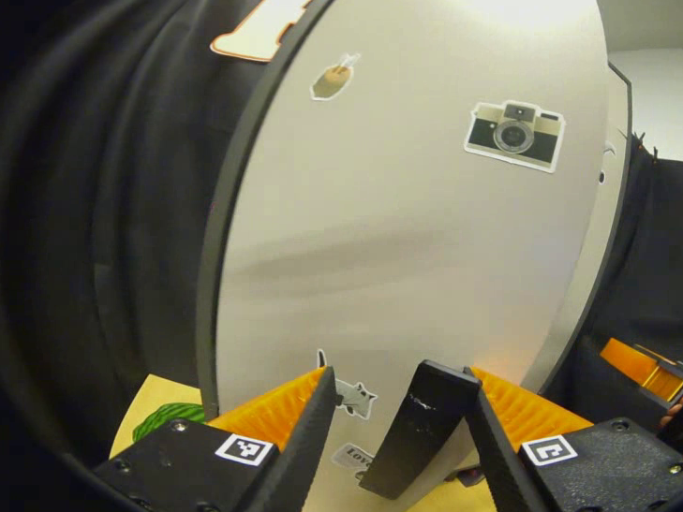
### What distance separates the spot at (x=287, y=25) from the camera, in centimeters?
Looks like 46.1cm.

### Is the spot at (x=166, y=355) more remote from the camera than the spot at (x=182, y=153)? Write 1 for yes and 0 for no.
1

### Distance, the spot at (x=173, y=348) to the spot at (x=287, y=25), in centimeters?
Around 86.6cm, point to point.

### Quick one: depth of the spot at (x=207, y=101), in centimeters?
48.5cm from the camera.

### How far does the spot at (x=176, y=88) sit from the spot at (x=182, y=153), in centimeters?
Straight line: 16.6cm.

